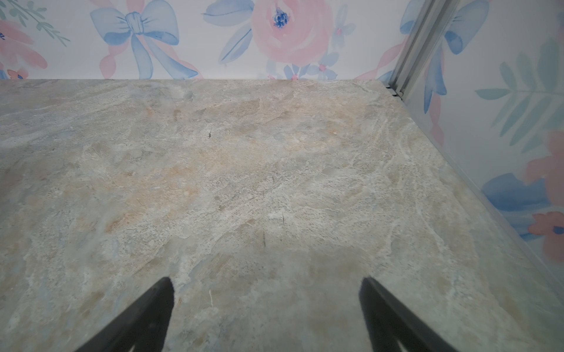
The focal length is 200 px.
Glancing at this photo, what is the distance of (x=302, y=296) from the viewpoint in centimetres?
15.6

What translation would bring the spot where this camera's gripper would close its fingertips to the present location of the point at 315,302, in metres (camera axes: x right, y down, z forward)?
(0.031, 0.041, 0.058)

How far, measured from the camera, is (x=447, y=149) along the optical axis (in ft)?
1.023

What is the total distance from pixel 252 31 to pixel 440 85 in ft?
1.073

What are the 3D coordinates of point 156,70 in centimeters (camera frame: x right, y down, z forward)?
(-23.0, -19.0, 38.1)

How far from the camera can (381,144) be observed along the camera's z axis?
0.272 metres

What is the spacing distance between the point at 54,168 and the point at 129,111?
0.123 meters

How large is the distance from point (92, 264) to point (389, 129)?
1.235ft

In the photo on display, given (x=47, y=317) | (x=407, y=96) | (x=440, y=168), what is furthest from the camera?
(x=407, y=96)

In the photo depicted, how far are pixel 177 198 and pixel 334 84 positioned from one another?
0.335 metres

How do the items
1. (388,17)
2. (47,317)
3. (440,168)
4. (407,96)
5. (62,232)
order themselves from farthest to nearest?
(407,96) > (388,17) > (440,168) > (62,232) > (47,317)

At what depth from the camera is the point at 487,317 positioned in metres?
0.147

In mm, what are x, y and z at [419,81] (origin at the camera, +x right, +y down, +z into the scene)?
(262, -159, 357)

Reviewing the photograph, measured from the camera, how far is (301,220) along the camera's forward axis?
196mm

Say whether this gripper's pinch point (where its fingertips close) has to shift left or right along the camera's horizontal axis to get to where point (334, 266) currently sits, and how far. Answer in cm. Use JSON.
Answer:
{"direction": "right", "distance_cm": 5.0}

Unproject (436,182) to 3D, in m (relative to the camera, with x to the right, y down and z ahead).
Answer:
(0.189, 0.007, 0.232)

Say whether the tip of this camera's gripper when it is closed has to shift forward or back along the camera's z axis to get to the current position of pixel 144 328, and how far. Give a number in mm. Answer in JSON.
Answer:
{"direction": "back", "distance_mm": 20}

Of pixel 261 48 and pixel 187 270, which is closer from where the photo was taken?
pixel 187 270

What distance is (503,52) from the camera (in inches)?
9.48

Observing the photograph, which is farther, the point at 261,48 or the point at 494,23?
the point at 261,48

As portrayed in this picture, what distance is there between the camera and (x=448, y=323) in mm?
145

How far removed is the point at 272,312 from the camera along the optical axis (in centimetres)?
14.8

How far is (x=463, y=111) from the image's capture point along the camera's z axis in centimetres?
28.7

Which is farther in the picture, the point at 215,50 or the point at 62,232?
the point at 215,50

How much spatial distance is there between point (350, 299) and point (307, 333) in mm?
41

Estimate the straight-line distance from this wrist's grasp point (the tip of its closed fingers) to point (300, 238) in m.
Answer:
0.092

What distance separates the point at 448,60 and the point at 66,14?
61.9 centimetres
